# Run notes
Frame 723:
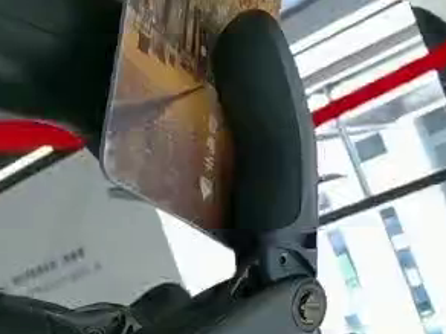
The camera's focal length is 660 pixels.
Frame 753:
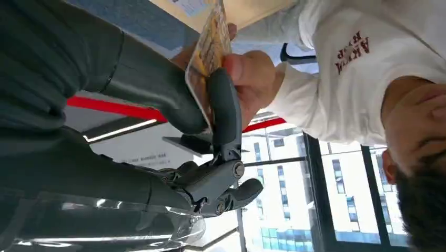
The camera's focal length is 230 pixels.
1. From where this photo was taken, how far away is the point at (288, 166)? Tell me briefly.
Approximately 3.56 metres.
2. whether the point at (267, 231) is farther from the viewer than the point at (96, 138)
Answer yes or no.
No
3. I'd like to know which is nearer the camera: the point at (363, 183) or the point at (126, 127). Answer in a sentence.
It's the point at (363, 183).
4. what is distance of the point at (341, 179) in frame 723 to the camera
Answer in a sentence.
Its depth is about 3.98 metres.
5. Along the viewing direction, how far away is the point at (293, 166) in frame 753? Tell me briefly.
Roughly 3.52 metres.
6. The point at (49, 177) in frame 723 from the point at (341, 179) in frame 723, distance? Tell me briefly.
About 1.69 metres.
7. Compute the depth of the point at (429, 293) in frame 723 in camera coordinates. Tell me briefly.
Around 3.66 metres.
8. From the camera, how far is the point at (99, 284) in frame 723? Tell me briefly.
3.53 metres or so.
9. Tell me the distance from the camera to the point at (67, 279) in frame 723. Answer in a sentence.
It's 3.62 metres away.
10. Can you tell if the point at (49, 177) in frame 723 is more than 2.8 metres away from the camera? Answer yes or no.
Yes
